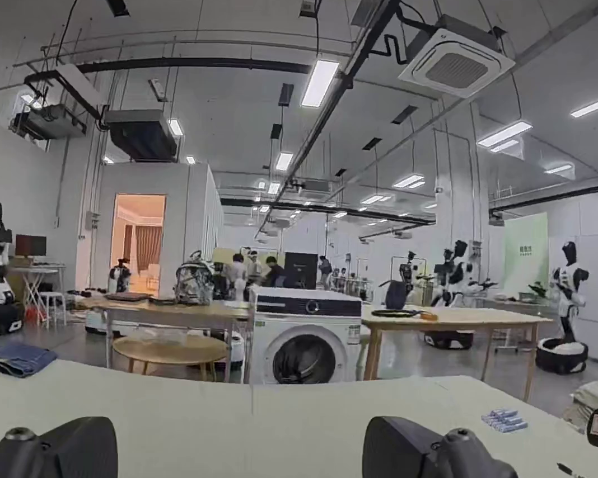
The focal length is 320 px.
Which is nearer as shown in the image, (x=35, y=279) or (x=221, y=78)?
(x=35, y=279)

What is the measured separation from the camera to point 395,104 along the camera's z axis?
7.682 metres

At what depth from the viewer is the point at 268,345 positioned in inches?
62.95

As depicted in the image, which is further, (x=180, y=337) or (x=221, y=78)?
(x=221, y=78)

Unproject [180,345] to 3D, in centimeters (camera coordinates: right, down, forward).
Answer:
(-76.3, 69.6, 189.2)

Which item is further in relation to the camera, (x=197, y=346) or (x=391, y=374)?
(x=391, y=374)

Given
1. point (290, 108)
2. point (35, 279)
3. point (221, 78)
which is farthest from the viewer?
point (290, 108)

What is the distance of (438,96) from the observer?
22.676 ft

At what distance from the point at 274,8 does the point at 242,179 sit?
5748 millimetres

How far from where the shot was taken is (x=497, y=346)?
4.223 metres

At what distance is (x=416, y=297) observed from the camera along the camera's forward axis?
7.137 metres

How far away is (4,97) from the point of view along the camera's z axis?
4.469 m

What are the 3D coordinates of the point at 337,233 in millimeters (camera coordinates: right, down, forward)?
(1131, -157, 9394)

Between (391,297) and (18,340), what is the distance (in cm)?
374.1

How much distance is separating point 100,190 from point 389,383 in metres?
6.827

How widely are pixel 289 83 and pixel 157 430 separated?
302.28 inches

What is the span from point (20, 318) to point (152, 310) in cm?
273.5

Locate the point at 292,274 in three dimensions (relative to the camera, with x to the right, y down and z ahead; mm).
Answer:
(-165, 966, 8636)

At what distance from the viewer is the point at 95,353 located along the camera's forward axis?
103.55 inches

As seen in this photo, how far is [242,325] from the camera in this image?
1.681 metres

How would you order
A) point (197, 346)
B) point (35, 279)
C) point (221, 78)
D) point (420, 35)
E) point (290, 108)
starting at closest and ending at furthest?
point (197, 346) → point (420, 35) → point (35, 279) → point (221, 78) → point (290, 108)

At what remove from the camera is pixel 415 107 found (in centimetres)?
766.4

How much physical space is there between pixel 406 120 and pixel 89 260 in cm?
869.1
